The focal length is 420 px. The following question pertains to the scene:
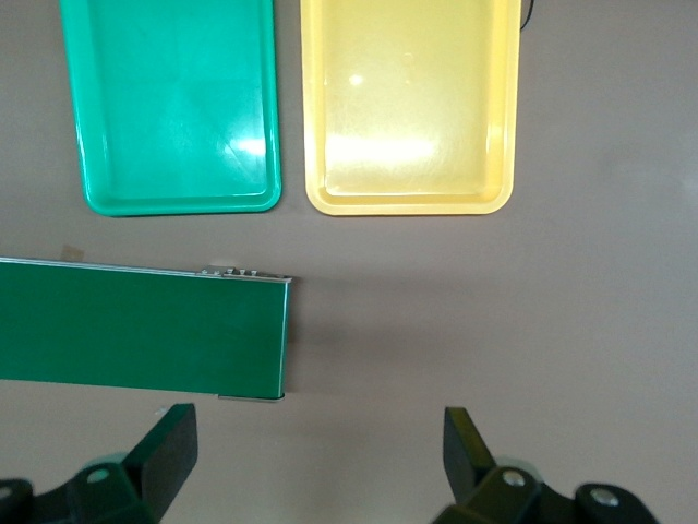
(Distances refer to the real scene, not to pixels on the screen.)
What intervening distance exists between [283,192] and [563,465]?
574mm

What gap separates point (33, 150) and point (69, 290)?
0.657ft

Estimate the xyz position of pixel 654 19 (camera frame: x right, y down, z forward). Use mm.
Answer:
(386, -312, 534)

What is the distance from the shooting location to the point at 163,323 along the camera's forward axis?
1.687 feet

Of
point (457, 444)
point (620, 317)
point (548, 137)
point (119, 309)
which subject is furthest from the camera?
point (620, 317)

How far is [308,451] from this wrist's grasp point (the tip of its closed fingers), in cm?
50.5

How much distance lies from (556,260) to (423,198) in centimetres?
20.6

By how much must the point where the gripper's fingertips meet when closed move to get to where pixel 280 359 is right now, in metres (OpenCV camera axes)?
(-0.078, 0.061, 0.366)

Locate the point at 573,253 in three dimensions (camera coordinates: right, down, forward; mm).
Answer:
(305, -14, 579)

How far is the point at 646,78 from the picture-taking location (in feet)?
1.788

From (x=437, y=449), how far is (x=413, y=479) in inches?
2.37

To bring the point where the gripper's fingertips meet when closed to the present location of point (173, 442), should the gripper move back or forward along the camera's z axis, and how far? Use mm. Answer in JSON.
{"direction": "back", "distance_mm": 33}

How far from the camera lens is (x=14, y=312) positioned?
51.0cm

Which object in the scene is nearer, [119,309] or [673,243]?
[119,309]

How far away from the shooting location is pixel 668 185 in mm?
566

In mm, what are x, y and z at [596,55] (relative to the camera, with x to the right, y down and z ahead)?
(315, -269, 540)

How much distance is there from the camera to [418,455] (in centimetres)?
62.1

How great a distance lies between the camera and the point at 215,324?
517mm

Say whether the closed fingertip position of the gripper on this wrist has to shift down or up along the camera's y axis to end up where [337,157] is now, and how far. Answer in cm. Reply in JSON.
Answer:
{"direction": "up", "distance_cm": 19.8}

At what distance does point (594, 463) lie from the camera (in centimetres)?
62.8

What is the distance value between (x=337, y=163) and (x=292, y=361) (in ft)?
0.921

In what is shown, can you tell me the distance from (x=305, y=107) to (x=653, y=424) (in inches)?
26.38

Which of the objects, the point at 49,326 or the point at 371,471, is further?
the point at 371,471

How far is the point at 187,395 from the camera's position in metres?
0.601

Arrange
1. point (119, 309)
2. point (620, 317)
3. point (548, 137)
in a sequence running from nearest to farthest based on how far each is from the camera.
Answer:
point (119, 309)
point (548, 137)
point (620, 317)

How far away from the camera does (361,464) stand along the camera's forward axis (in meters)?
0.622

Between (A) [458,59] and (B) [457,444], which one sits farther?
(A) [458,59]
